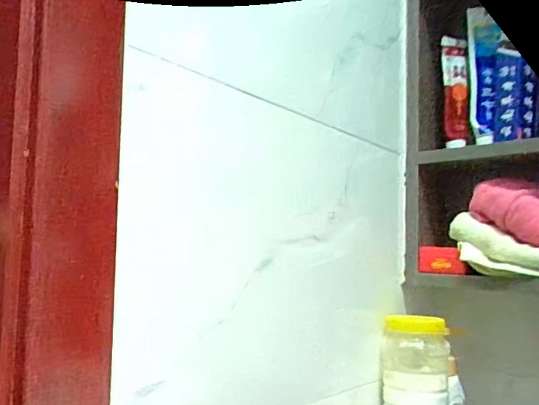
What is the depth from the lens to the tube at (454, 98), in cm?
70.0
